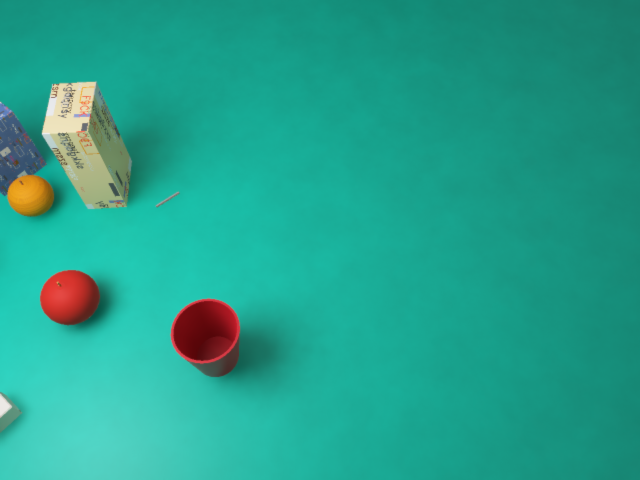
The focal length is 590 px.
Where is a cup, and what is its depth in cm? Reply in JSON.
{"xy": [207, 336], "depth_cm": 77.2}
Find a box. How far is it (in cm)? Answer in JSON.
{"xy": [88, 144], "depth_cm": 76.2}
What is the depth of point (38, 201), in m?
0.845
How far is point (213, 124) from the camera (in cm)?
97.1
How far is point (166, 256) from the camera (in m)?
0.845
